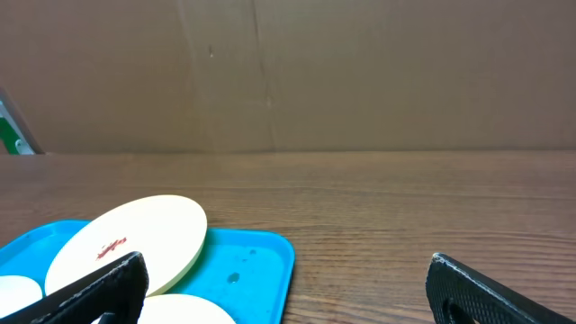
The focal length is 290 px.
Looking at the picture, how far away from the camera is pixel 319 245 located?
0.37 meters

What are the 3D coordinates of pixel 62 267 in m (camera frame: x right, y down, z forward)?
(-0.262, 0.126, 0.340)

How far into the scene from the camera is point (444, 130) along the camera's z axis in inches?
21.58

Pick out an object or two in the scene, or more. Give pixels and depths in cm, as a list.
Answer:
- yellow-green plate (126, 243): 38.5 cm
- cardboard wall (288, 73): 56.1 cm

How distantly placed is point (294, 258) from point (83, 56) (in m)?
0.66

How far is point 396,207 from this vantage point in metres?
0.42

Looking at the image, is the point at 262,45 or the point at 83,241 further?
the point at 262,45

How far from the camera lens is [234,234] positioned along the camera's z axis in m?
0.38

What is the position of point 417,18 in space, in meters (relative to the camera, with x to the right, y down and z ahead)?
(0.214, -0.231, 0.470)

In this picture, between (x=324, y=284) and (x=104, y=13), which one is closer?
(x=324, y=284)

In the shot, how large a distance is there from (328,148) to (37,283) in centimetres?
50.6

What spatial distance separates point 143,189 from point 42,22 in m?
0.44

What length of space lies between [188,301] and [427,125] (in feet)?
1.62

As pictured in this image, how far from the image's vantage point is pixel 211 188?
1.740 feet

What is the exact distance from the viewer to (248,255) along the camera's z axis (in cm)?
35.7

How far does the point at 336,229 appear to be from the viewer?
390 millimetres

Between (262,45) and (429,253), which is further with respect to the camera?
(262,45)

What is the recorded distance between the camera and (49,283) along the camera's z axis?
31.9cm
